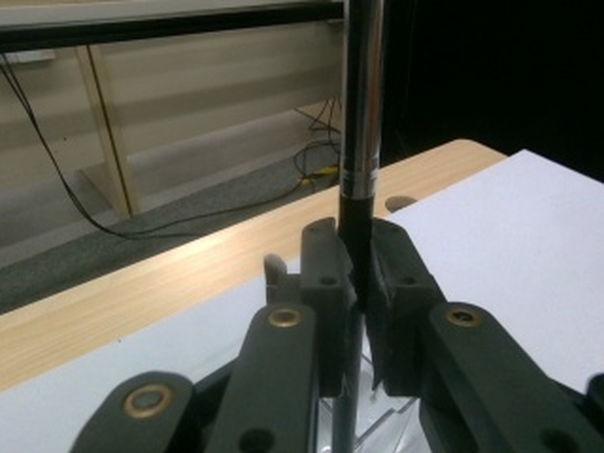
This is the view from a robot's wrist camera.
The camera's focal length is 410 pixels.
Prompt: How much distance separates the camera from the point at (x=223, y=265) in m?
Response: The camera is separated from the point at (x=223, y=265) by 0.4 m.

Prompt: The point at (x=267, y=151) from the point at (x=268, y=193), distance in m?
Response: The actual distance between the point at (x=267, y=151) and the point at (x=268, y=193) is close to 0.3 m.

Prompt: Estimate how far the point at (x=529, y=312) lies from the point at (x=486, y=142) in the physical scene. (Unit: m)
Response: Measured in 3D, the distance from the point at (x=486, y=142) to the point at (x=529, y=312) is 1.0 m.

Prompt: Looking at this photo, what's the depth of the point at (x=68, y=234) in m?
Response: The depth of the point at (x=68, y=234) is 1.4 m.

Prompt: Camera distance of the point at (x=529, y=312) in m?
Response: The point at (x=529, y=312) appears at a camera distance of 0.4 m.

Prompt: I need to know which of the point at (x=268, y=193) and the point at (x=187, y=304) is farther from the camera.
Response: Depth comparison of the point at (x=268, y=193) and the point at (x=187, y=304): the farther is the point at (x=268, y=193).

